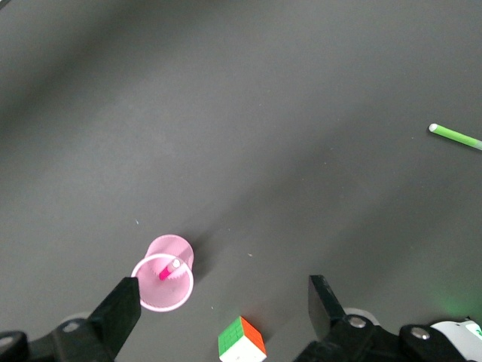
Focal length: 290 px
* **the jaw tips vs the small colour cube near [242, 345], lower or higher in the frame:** Higher
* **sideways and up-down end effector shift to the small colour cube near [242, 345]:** 0.8 cm to the right / 24.2 cm down
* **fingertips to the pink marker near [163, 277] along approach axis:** 33.4 cm
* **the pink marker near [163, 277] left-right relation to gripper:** Left
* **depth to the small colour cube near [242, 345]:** 49.8 cm
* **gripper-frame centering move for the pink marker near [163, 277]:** 13.1 cm to the left / 13.0 cm down
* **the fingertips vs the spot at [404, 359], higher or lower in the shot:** Higher
